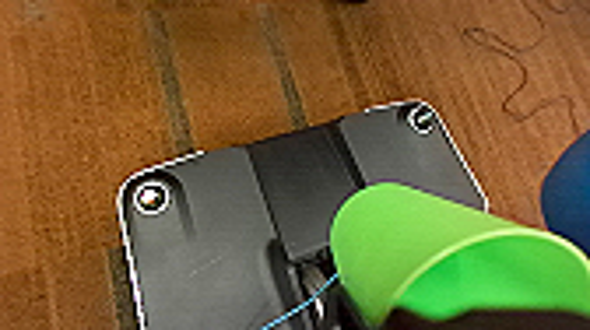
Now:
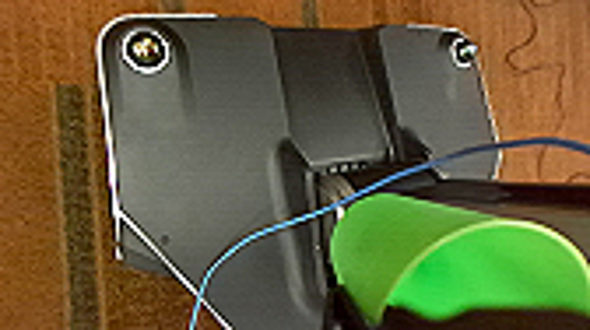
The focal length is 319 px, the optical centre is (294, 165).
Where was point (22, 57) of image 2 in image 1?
[81, 234]
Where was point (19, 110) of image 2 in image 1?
[82, 277]
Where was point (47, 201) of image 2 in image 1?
out of view
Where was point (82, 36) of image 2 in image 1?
hidden
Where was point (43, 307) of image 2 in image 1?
out of view
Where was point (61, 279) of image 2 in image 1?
out of view
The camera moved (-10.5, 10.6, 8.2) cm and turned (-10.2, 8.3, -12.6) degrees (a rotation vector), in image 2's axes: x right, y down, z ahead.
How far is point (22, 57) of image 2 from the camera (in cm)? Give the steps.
Same point in image 1: (81, 234)
Lens distortion: small
Corrected for the turn = (81, 234) rotated by (10.2, -8.3, 12.6) degrees = (4, 123)
Disparity in y = 123 - 57 = 66 px
Pixels from centre = 123 - 165 = -42 px
Depth = (focal length · move down - pixels from centre · move ahead) / disparity = (319 · 10.6 - (-42) · 8.2) / 66 = (3381.4 - (-344.4)) / 66 = 3725.8 / 66 = 56.5 cm
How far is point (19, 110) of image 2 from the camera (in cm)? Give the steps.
Same point in image 1: (82, 277)
Lens distortion: small
Corrected for the turn = (82, 277) rotated by (10.2, -8.3, 12.6) degrees = (2, 169)
Disparity in y = 169 - 110 = 59 px
Pixels from centre = 169 - 165 = 4 px
Depth = (focal length · move down - pixels from centre · move ahead) / disparity = (319 · 10.6 - 4 · 8.2) / 59 = (3381.4 - 32.8) / 59 = 3348.6 / 59 = 56.8 cm
